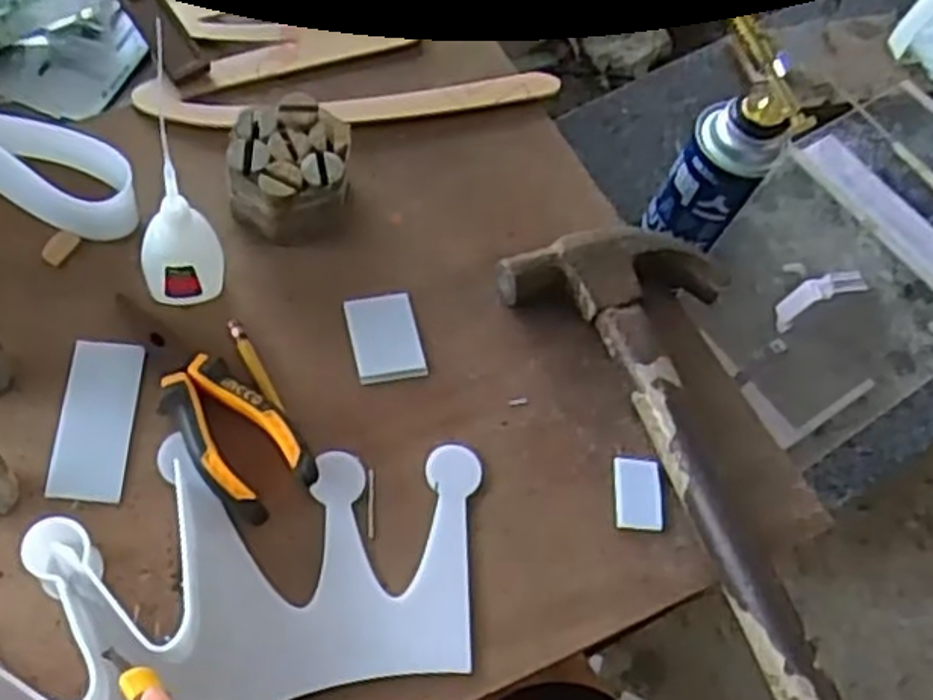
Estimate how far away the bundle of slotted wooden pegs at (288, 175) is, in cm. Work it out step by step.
Edge pixels: (288, 94), (288, 239)
Real span: about 8.8 cm
Apparent span = 239 - 94 = 145 px
Focal length: about 940 px
Distance = focal length * real span / apparent span = 940 * 8.8 / 145 = 57.0 cm
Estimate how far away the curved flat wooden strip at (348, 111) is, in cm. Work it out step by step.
Edge pixels: (131, 103), (548, 98)
Real span: about 27.5 cm
Apparent span = sqrt((548 - 131)^2 + (103 - 98)^2) = 417 px
Distance = focal length * real span / apparent span = 940 * 27.5 / 417 = 62.0 cm
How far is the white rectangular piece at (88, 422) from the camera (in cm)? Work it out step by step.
Edge pixels: (108, 342), (82, 502)
Real span: about 8.9 cm
Apparent span = sqrt((108 - 82)^2 + (502 - 342)^2) = 162 px
Distance = focal length * real span / apparent span = 940 * 8.9 / 162 = 51.6 cm
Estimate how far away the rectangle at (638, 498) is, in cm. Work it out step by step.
Edge pixels: (637, 458), (640, 531)
Real span: about 3.9 cm
Apparent span = sqrt((640 - 637)^2 + (531 - 458)^2) = 73 px
Distance = focal length * real span / apparent span = 940 * 3.9 / 73 = 50.2 cm
